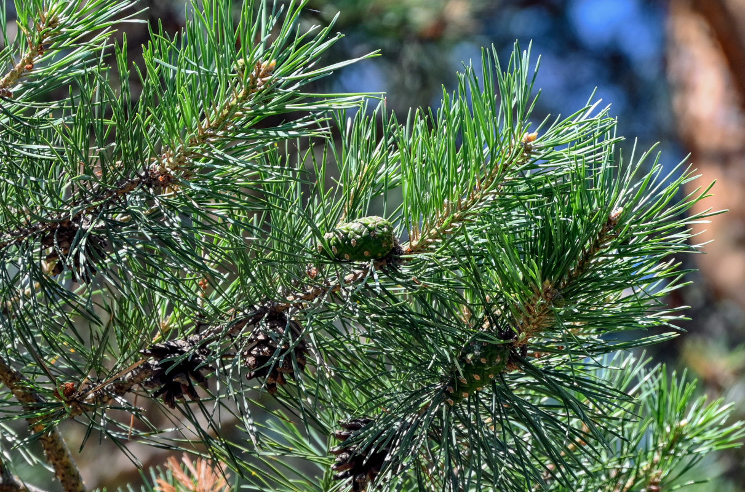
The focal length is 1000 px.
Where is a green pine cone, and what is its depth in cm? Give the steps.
Pixel: (360, 240)
Opposite edges: (318, 246), (392, 234)
Apparent size = √((392 - 318)² + (246 - 234)²) = 75 px
Real size ≈ 3.8 cm
Distance = focal length · real size / apparent size = 1000 · 3.8 / 75 = 50.7 cm
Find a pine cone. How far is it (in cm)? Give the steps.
Pixel: (274, 350)
Opposite edges: (267, 390), (283, 314)
Apparent size = √((283 - 267)² + (390 - 314)²) = 78 px
Real size ≈ 4.1 cm
Distance = focal length · real size / apparent size = 1000 · 4.1 / 78 = 52.6 cm
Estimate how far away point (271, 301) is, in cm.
53.6
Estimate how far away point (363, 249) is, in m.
0.499
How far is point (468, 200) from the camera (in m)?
0.512
